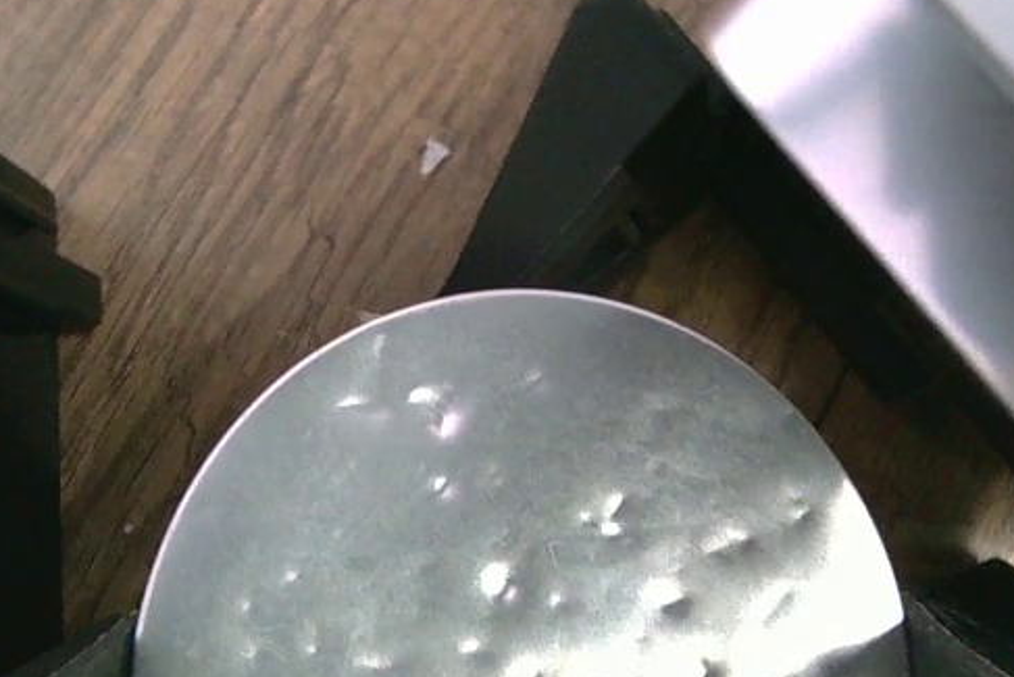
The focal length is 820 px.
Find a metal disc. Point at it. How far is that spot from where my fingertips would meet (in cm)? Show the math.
Where the fingertips would meet: at (523, 656), depth ≈ 9.5 cm
Metal disc: at (521, 580), depth ≈ 8.5 cm
Ahead = object depth − fingertip depth = 8.5 − 9.5 = -1.0 cm
Right of the fingertips ≈ 0.0 cm
Down from the fingertips ≈ -1.2 cm
Distance = √(ahead² + right² + down²) = √((-1.0)² + 0.0² + (-1.2)²) = 1.6 cm
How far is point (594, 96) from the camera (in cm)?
10.6
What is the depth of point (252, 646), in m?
0.08
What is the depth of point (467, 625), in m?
0.08
